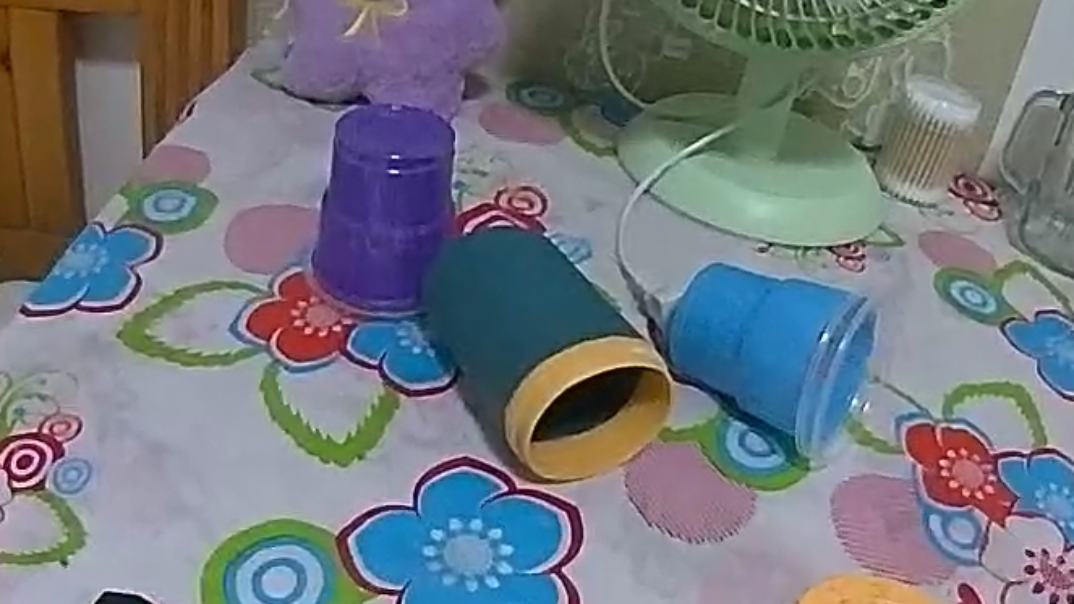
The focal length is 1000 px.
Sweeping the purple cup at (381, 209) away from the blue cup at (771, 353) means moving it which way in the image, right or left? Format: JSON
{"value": "left"}
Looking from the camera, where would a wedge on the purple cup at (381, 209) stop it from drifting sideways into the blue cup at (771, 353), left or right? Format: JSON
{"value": "right"}
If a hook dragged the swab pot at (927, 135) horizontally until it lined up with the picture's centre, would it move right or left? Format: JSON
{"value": "left"}
